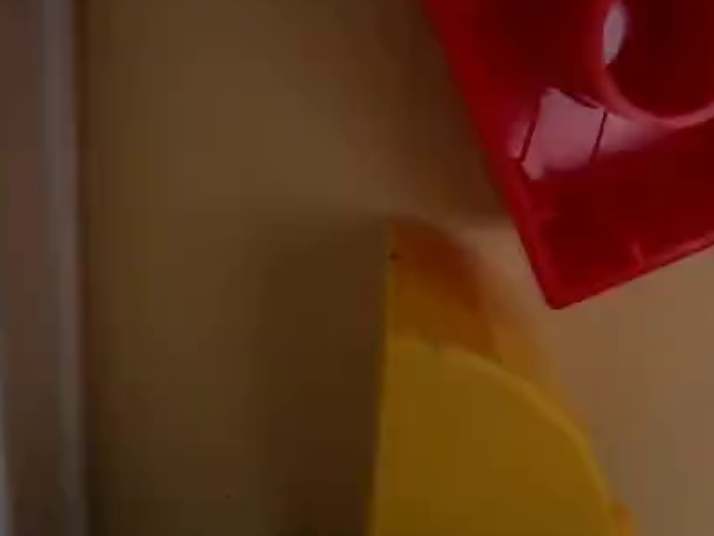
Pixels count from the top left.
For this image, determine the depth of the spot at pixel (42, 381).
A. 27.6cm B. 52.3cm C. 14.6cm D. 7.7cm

D.

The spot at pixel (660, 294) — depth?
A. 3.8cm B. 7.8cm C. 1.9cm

B.

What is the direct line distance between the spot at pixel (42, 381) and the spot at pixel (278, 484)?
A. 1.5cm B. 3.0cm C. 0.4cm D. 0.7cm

B.

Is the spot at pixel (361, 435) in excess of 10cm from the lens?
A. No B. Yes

A.

